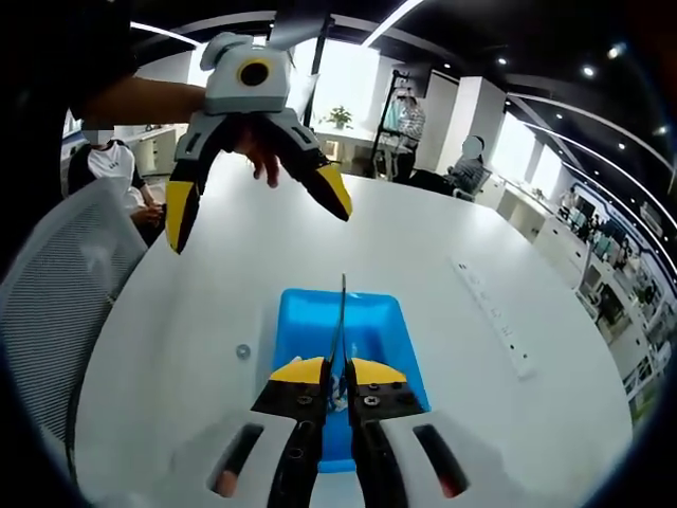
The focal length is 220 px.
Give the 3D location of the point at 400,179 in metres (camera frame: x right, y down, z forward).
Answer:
(0.666, -0.884, 2.337)

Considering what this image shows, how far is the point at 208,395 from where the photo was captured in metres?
0.154

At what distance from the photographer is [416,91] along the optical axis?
133.7 cm

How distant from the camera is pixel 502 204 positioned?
2.360 m

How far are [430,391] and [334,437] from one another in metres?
0.116

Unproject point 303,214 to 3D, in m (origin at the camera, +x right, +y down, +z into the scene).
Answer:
(-0.079, -0.093, 0.460)

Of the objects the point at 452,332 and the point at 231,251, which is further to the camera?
the point at 231,251

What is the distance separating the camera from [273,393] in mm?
70

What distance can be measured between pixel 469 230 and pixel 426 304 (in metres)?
0.407

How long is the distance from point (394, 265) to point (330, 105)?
336.8 centimetres

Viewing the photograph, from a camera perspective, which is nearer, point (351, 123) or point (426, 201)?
point (426, 201)

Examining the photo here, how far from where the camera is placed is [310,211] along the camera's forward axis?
477 mm

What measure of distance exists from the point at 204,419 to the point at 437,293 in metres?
0.355

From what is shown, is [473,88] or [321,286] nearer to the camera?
[321,286]

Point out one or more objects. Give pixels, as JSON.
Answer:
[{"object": "window", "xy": [361, 75]}]

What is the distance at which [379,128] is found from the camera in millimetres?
1632

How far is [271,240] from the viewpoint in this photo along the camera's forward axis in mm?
366

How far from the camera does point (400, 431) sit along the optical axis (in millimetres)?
50
